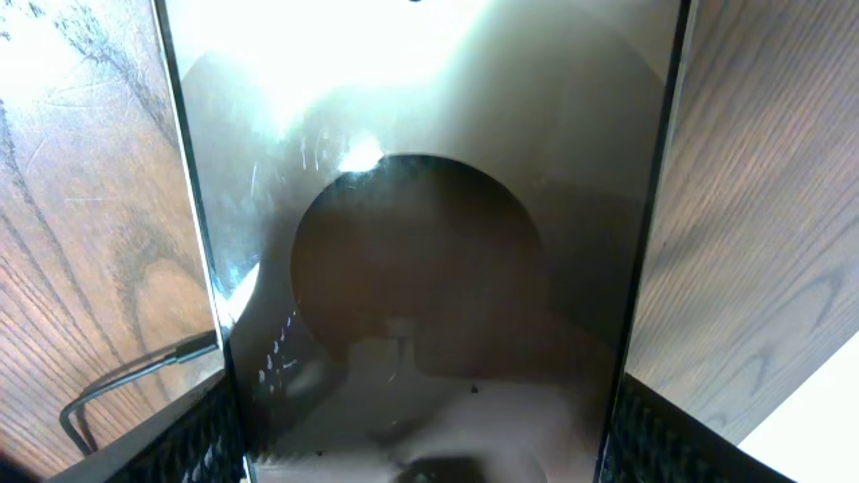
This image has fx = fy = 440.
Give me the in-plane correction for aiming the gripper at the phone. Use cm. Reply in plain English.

Adjust 0.0 centimetres to the left and 5.5 centimetres up.

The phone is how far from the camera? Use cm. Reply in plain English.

I'd say 7.6 centimetres.

